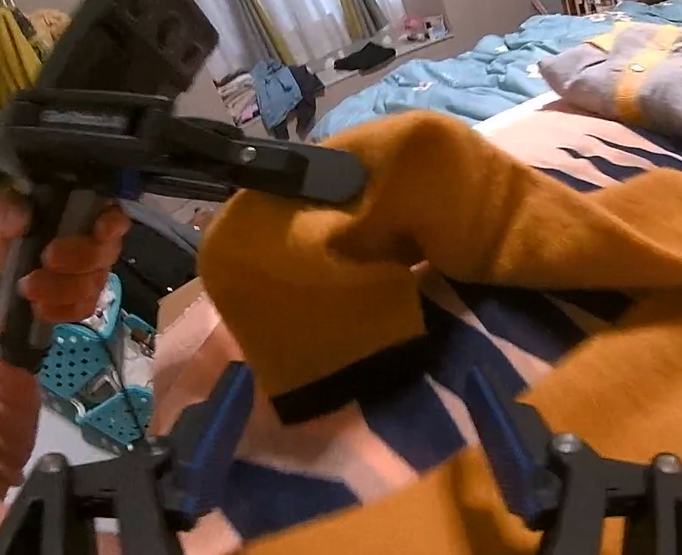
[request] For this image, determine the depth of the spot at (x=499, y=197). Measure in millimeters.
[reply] 149 mm or so.
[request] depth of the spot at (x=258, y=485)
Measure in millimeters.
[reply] Depth: 157 mm.
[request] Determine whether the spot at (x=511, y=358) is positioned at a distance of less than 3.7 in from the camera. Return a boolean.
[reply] False
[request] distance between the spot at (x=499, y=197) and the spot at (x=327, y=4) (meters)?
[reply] Around 2.538 m.
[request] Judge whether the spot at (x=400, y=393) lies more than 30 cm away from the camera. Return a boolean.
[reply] False
